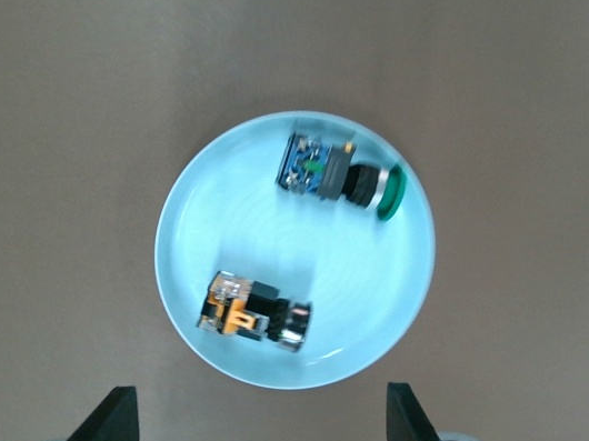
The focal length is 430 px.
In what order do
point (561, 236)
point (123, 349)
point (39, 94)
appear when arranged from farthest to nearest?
point (561, 236) > point (123, 349) > point (39, 94)

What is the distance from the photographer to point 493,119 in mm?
309

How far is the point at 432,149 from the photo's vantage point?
0.998 feet

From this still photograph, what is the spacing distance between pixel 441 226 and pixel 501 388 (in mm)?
144

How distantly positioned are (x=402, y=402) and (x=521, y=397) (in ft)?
0.890

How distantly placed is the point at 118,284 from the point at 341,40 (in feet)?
0.716

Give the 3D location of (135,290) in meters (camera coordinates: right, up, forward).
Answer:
(-0.106, -0.047, 0.284)

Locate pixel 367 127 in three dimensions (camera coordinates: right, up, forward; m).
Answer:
(0.049, 0.063, 0.295)

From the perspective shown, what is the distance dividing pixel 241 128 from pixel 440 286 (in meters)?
0.183

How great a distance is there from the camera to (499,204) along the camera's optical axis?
0.317 metres

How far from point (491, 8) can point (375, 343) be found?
0.810ft

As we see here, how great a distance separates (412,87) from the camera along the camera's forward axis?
29.7 cm

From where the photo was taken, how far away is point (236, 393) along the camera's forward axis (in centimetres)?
30.4

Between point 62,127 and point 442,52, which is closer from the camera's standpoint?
point 62,127

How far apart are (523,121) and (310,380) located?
24.0 cm

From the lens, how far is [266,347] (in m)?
0.300

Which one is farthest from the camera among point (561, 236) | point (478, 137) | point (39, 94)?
point (561, 236)

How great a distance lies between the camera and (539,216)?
324 mm

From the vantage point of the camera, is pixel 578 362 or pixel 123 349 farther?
pixel 578 362

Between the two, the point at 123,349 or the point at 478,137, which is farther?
the point at 478,137

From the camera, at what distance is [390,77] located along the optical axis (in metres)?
0.293

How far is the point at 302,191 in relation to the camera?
10.48 inches

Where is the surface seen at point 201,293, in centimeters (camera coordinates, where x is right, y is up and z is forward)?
(-6.2, -4.9, 28.7)
